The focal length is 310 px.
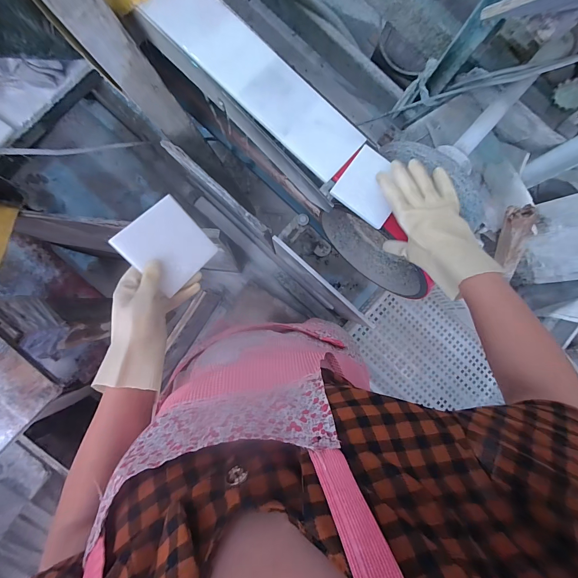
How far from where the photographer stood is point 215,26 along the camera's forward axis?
0.50 m

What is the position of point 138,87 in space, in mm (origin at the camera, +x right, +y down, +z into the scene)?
(-278, -373, 571)

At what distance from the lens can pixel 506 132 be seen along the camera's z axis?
0.87 m

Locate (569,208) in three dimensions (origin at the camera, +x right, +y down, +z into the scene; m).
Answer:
(0.994, -0.284, 1.090)

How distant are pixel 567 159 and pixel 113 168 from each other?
4.905 ft

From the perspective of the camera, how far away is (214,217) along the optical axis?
1098mm

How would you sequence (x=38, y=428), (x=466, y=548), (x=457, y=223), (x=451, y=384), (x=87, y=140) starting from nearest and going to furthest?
(x=466, y=548) → (x=457, y=223) → (x=38, y=428) → (x=451, y=384) → (x=87, y=140)

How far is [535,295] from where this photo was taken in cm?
119.9

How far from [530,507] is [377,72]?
1378 millimetres

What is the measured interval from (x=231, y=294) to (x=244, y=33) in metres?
0.89

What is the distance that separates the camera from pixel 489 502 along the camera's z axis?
0.614ft

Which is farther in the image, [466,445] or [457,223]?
[457,223]

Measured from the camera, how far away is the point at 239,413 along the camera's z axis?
21.8cm

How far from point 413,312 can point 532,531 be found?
98.7 centimetres

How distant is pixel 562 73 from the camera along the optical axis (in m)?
0.72

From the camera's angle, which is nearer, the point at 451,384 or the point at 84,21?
the point at 84,21

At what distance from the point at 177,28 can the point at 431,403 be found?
1220 mm

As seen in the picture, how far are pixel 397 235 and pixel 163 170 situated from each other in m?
0.91

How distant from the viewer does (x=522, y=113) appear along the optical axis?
0.79 meters

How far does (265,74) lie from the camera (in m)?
0.50

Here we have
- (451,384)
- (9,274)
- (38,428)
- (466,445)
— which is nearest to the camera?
(466,445)

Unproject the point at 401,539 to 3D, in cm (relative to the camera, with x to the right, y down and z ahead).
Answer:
(5.7, 12.6, 15.5)

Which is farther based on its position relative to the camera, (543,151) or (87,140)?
(87,140)
